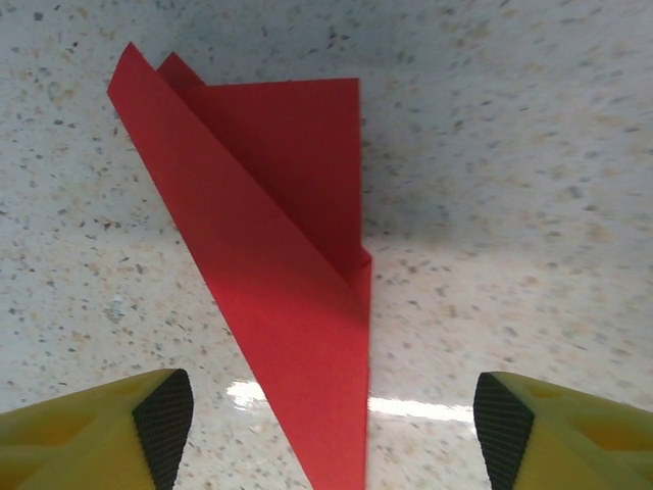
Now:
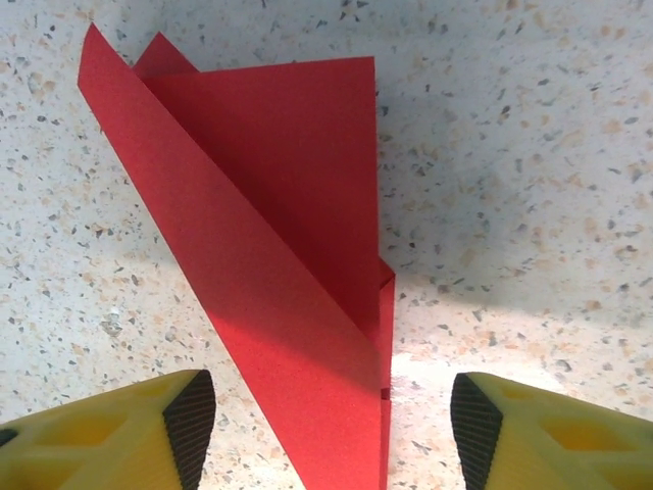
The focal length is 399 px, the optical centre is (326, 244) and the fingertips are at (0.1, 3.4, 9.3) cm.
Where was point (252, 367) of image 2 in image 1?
[251, 340]
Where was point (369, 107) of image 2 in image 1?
[354, 117]
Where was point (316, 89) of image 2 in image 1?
[311, 102]
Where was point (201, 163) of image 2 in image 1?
[216, 154]
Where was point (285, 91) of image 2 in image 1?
[284, 103]
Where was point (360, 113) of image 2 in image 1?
[346, 122]
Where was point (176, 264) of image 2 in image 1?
[181, 251]
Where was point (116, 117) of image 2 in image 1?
[142, 117]
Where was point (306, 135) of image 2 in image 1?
[302, 139]
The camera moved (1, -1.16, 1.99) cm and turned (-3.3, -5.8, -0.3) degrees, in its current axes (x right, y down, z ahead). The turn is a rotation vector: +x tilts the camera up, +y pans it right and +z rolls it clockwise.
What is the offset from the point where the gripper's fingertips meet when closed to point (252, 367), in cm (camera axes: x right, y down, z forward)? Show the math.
Same point in image 1: (251, 340)
Lens distortion: small
Corrected for the turn = (251, 340) rotated by (3.3, 5.8, 0.3) degrees = (292, 315)
Disparity in y = 315 - 367 = -52 px
Pixels from centre = 315 - 244 = 71 px
Depth = (focal length * move down - pixels from centre * move ahead) / disparity = (399 * (-1.16) - 71 * 1.99) / (-52) = (-462.84 - 141.29) / (-52) = -604.13 / (-52) = 11.6 cm
Right of the camera = (x - centre x) * depth / focal length = (252 - 326) * 11.6 / 399 = -2.2 cm
Down from the camera = (y - centre y) * depth / focal length = (367 - 244) * 11.6 / 399 = 3.6 cm
From the fingertips = (right, down, depth) - fingertips = (-2.2, 3.6, 11.6) - (0.1, 3.4, 9.3) = (-2.3, 0.2, 2.3) cm
Between the fingers? no
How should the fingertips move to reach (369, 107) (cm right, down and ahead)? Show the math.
Same point in image 1: (354, 117)
Lens distortion: small
Corrected for the turn = (354, 117) rotated by (3.3, 5.8, 0.3) degrees = (397, 90)
Disparity in x = 397 - 369 = 28 px
Pixels from centre = 397 - 326 = 71 px
Depth = (focal length * move right - pixels from centre * move ahead) / disparity = (399 * 1 - 71 * 1.99) / 28 = (399 - 141.29) / 28 = 257.71 / 28 = 9.2 cm
Right of the camera = (x - centre x) * depth / focal length = (369 - 326) * 9.2 / 399 = 1.0 cm
Down from the camera = (y - centre y) * depth / focal length = (107 - 244) * 9.2 / 399 = -3.2 cm
From the fingertips = (right, down, depth) - fingertips = (1.0, -3.2, 9.2) - (0.1, 3.4, 9.3) = (0.9, -6.6, -0.1) cm
Between the fingers? no
